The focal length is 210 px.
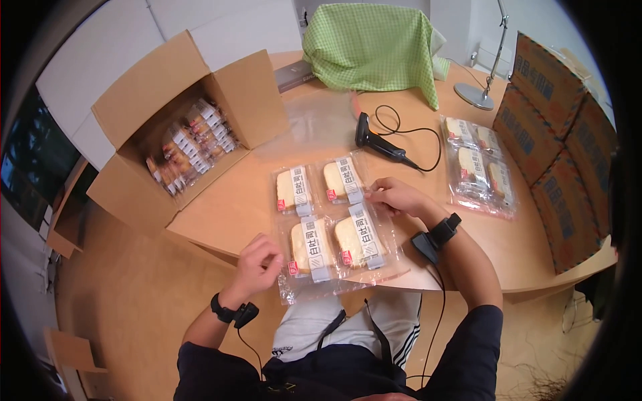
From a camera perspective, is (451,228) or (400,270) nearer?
(451,228)

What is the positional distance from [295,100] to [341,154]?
1.056 ft

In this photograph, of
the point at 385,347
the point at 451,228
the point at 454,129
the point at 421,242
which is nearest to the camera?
the point at 451,228

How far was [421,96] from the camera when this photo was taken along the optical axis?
2.017ft

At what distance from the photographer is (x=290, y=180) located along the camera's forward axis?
1.580 ft

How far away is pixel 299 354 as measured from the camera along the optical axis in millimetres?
438

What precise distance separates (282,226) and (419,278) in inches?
12.09

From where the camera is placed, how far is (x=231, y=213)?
48.5 centimetres

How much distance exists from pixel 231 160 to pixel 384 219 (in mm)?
454

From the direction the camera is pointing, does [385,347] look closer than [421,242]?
No

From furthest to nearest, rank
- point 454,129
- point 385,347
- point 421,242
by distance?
point 454,129
point 385,347
point 421,242

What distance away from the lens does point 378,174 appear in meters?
0.479

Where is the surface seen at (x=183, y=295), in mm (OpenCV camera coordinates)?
(-844, 631, 1059)

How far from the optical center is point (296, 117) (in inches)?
24.82

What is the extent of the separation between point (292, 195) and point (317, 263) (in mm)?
166

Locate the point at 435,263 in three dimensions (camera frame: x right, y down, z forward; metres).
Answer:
(0.229, 0.117, 0.318)

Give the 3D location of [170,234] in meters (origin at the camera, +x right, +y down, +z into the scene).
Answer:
(-1.039, 0.249, 1.251)

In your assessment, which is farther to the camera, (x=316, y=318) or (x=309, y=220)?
(x=316, y=318)

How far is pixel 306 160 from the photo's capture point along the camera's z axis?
53.5cm

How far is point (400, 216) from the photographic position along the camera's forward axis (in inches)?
15.09

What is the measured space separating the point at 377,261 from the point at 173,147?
0.571 meters

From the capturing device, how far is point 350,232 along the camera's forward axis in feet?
1.288

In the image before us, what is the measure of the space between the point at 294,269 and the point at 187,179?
43.3 cm
